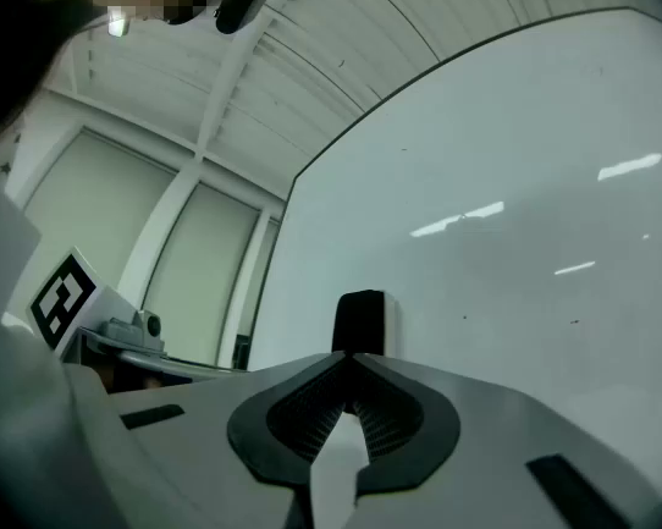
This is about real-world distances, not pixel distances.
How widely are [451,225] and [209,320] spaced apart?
2389mm

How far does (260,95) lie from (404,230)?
1943 mm

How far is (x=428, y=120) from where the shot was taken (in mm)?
218

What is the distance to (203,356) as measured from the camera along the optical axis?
1773 mm

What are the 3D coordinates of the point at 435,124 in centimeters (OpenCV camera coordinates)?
(15.0, -20.7, 20.4)

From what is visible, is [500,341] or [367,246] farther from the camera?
[367,246]

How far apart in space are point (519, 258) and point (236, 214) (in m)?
2.612

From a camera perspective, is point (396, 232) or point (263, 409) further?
point (396, 232)

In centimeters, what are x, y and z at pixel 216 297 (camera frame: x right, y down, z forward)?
(-132.1, 38.4, 196.9)

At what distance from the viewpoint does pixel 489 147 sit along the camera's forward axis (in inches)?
5.29

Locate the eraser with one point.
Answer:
[360, 319]

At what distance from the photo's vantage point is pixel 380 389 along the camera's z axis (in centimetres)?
7.4

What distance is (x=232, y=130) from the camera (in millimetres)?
1579

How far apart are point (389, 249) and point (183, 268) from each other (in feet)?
7.840

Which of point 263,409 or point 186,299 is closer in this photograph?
point 263,409

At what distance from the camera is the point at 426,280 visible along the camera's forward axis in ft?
0.499

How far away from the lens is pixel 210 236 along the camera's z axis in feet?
6.673

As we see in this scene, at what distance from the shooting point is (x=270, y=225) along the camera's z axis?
245.1 centimetres
